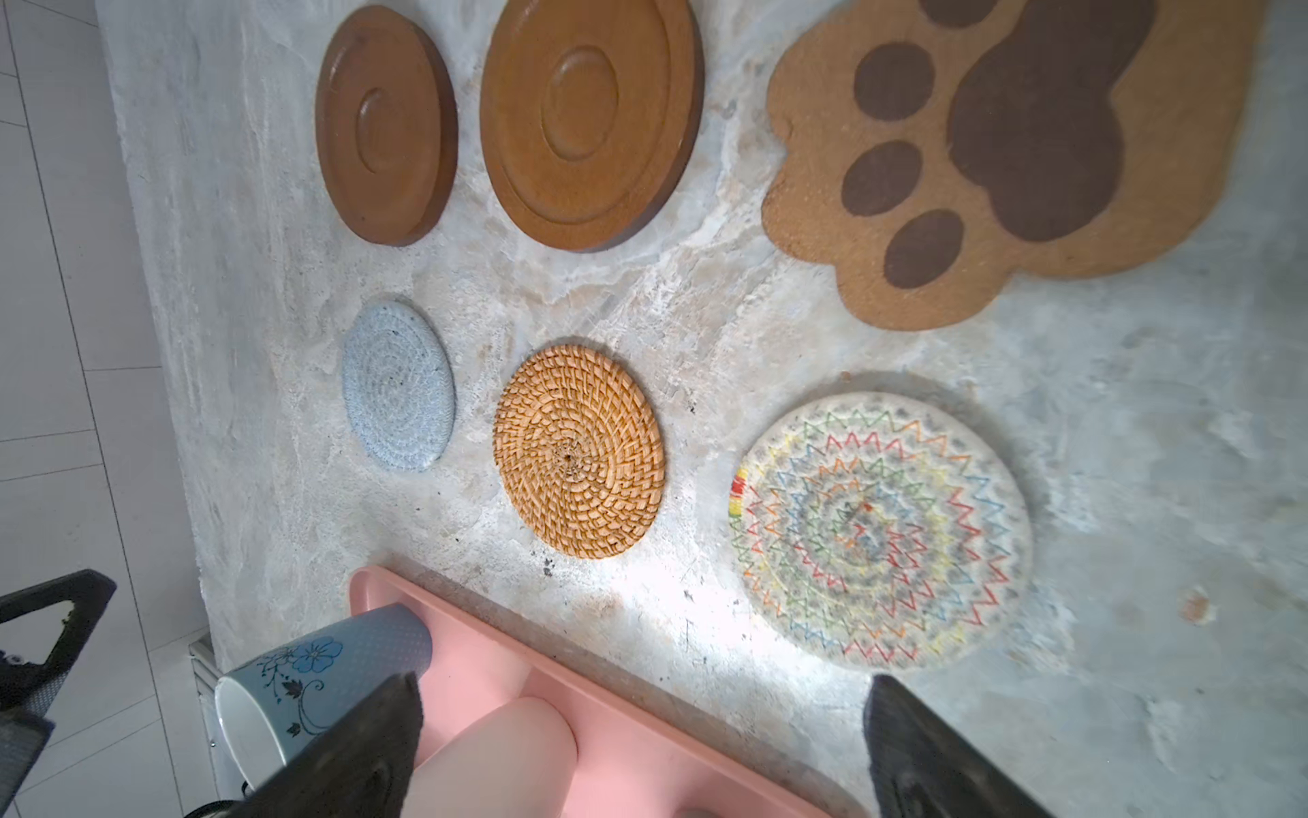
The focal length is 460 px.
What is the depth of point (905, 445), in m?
0.168
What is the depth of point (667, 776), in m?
0.257
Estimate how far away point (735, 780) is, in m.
0.221
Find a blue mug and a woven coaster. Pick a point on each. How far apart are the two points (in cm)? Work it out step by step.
Blue mug: pixel (283, 697), depth ≈ 25.9 cm
Woven coaster: pixel (579, 444), depth ≈ 24.1 cm
Gap in the image plane ≈ 21.4 cm
Depth gap = 25.9 - 24.1 = 1.8 cm
Distance = sqrt(gap in the image plane^2 + depth gap^2) = sqrt(21.4^2 + 1.8^2) = 21.5 cm
